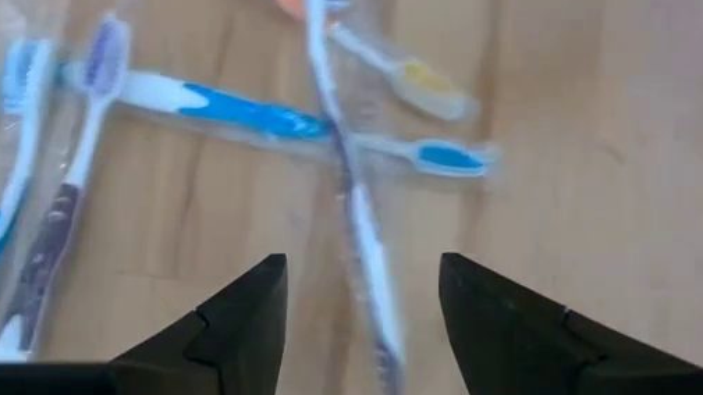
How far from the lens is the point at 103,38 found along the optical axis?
0.17 metres

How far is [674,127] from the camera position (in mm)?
199

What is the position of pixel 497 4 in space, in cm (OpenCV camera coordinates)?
(6.3, -8.4, 19.8)

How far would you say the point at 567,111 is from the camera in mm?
194

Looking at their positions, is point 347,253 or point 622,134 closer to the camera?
point 347,253

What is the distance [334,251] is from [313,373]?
0.149ft

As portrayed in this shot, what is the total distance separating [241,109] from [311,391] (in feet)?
0.36

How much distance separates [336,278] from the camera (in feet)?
0.56

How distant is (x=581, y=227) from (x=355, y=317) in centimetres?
9.8

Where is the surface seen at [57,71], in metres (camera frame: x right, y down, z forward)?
(-0.112, -0.048, 0.162)

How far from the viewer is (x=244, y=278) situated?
0.285 ft

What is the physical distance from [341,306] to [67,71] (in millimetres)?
138

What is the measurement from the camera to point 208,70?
0.18 metres

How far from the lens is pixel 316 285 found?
169mm

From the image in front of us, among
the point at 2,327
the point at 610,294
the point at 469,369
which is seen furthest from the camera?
the point at 610,294

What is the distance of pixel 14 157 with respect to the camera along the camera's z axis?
16.2 centimetres

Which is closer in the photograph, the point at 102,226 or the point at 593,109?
the point at 102,226

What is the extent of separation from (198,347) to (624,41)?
0.716 ft

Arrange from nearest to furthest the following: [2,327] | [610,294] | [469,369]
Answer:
[469,369] < [2,327] < [610,294]

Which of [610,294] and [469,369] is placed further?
[610,294]

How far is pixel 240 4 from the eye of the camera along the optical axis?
0.18 metres

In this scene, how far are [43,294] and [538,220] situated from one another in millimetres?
191

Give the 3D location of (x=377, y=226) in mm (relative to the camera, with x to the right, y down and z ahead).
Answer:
(10, 11, 176)
